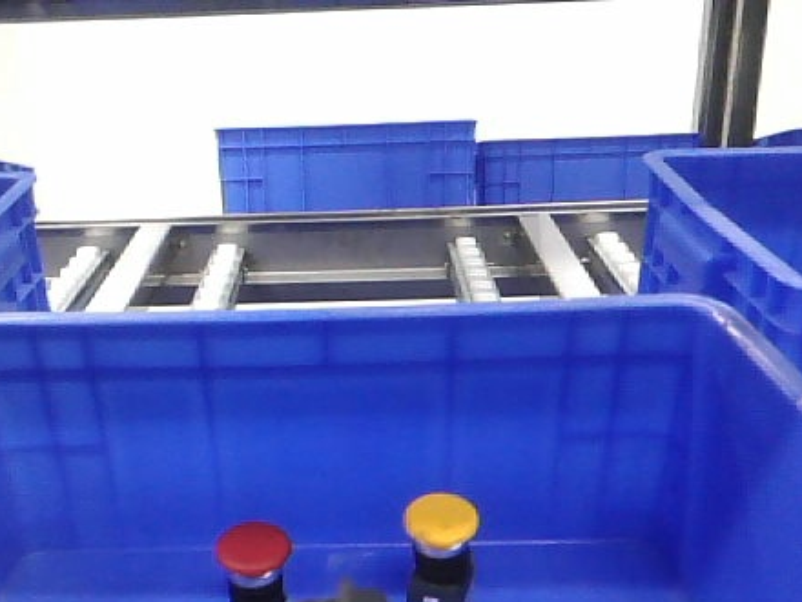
If the yellow button seen at (440, 518) started tipping sideways toward the red button seen at (252, 548), which side of the yellow button seen at (440, 518), left or right as the camera sees it, would need a brace? Left
Which way should the red button seen at (252, 548) slide to get farther from the centre of the photo, right or left? Left
